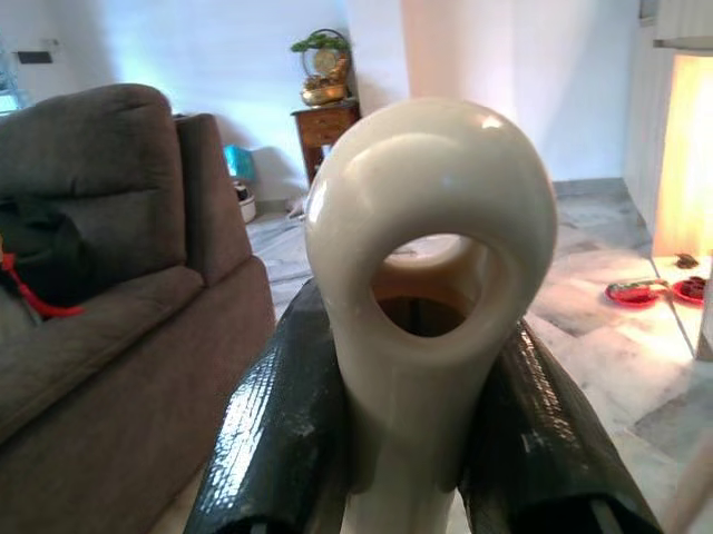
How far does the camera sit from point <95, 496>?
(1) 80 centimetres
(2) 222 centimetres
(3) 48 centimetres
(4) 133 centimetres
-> (1) 80 centimetres
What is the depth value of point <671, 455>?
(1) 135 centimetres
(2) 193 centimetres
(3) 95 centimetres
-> (3) 95 centimetres
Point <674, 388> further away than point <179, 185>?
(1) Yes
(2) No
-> (1) Yes
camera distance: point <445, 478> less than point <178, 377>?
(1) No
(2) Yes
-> (2) Yes
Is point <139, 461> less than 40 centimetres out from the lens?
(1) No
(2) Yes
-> (1) No
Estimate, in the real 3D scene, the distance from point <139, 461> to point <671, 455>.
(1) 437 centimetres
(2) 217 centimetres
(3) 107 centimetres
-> (3) 107 centimetres
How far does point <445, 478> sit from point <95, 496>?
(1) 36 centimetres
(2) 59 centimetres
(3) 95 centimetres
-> (3) 95 centimetres
